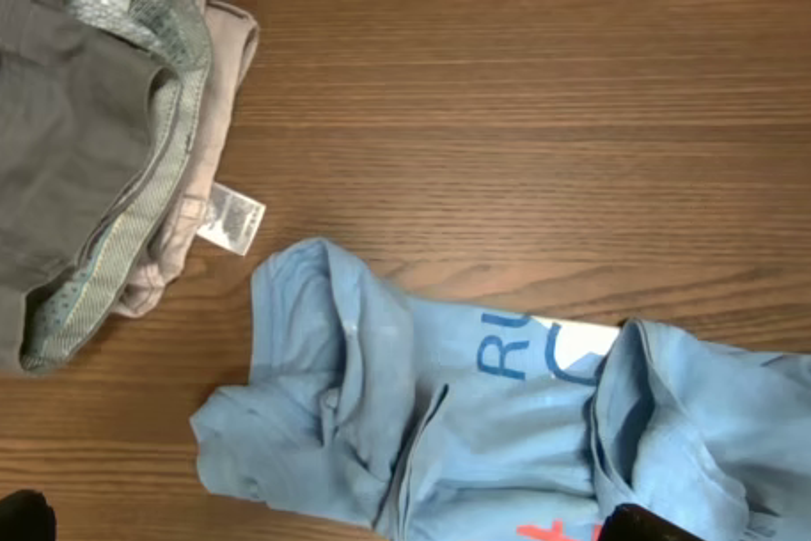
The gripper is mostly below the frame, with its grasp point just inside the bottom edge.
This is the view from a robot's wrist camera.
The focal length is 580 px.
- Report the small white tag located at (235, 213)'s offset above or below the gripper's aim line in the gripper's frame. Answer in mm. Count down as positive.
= 32
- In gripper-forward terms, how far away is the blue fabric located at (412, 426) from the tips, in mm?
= 195
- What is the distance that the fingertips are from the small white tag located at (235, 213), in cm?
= 31
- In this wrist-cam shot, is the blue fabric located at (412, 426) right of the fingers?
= Yes
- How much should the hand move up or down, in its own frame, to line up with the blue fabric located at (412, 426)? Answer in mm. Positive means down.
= 125
